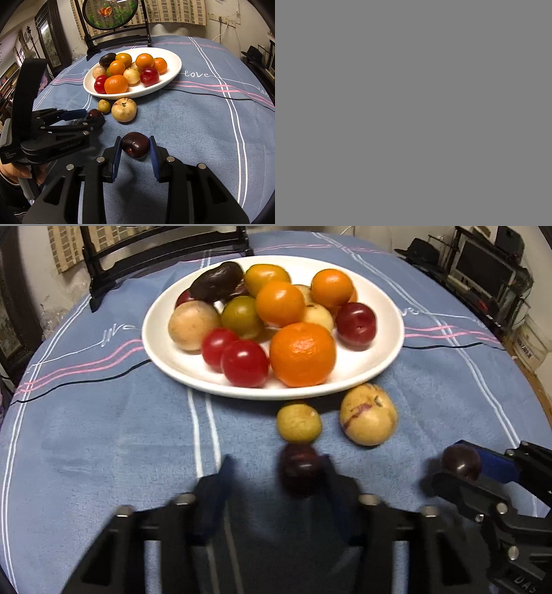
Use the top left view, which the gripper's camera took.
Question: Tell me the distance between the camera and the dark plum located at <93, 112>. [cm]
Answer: 16.9

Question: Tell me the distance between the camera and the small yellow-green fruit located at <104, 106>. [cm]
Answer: 18.3

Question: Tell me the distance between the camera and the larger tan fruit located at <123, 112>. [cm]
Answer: 15.6

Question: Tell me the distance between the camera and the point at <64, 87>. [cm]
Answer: 32.0

